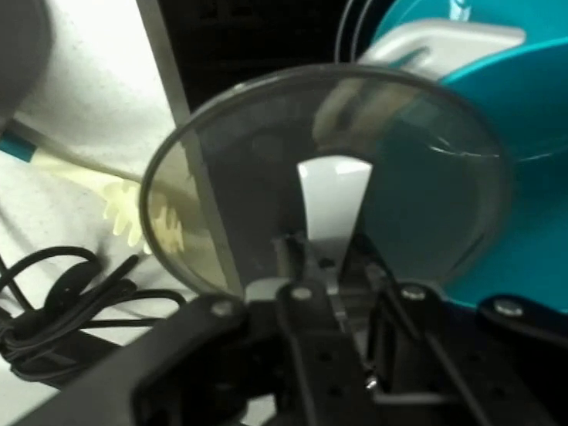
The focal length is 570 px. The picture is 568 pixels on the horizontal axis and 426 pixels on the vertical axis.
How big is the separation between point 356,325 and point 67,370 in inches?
13.95

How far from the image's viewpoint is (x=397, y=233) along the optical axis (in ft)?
0.605

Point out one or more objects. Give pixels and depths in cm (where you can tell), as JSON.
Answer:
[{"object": "pale pasta fork", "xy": [83, 176], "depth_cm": 30.4}, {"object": "pale handle", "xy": [336, 201], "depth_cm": 16.7}, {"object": "glass lid", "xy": [253, 143]}, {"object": "black pot", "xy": [11, 18], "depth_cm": 21.6}]

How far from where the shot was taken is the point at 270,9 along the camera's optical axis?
0.747ft

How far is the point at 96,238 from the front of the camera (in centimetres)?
36.0

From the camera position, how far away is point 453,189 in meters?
0.172

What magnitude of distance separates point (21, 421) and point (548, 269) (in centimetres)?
18.9

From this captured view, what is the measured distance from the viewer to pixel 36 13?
0.232m

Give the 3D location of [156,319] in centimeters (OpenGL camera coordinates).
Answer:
(-9.5, -7.9, -41.2)

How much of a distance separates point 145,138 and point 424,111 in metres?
0.178

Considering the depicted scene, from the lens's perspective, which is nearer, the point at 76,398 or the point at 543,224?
the point at 76,398

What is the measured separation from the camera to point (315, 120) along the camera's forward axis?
0.152 metres

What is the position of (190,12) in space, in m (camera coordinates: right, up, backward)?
(-0.039, 0.084, -0.232)

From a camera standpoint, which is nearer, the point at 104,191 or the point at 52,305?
the point at 104,191

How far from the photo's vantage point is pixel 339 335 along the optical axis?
107 millimetres

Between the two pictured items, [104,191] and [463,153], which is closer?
[463,153]

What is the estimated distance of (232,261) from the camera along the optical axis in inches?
7.56

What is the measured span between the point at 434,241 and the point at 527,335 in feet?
0.233
